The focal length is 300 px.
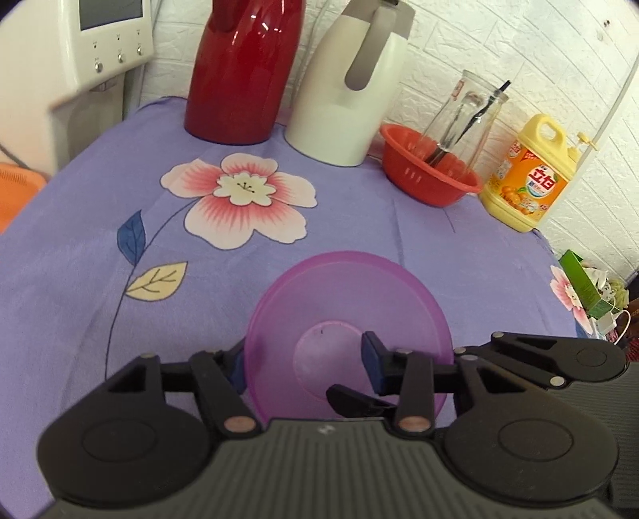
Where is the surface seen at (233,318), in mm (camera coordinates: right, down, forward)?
(-65, 36, 193)

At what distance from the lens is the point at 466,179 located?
44.4cm

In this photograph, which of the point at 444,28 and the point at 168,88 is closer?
the point at 444,28

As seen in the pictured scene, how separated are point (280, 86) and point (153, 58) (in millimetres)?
293

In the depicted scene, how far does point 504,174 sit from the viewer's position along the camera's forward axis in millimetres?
475

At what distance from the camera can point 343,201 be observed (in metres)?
0.34

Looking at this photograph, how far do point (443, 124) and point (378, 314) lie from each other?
13.55 inches

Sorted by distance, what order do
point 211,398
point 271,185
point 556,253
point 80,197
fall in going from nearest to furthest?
point 211,398 < point 80,197 < point 271,185 < point 556,253

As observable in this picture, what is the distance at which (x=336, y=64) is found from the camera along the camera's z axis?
302mm

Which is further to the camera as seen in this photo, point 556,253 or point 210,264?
point 556,253

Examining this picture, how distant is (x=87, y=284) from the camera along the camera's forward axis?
15.9 centimetres

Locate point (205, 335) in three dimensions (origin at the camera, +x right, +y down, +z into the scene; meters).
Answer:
(-0.080, 0.045, 0.176)

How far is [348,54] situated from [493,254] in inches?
13.59

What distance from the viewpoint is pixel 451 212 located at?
0.45 m

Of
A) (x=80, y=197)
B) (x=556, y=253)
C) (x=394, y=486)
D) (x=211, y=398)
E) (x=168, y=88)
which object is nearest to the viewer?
(x=394, y=486)

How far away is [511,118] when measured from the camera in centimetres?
46.6

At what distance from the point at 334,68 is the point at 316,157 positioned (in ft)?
0.42

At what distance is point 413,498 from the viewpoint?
3.8 centimetres

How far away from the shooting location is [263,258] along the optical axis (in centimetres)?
23.9

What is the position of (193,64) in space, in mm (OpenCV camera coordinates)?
(-242, -358, 399)

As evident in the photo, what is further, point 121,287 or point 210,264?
point 210,264

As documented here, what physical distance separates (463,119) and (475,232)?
6.94 inches

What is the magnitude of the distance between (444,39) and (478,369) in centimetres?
53.3
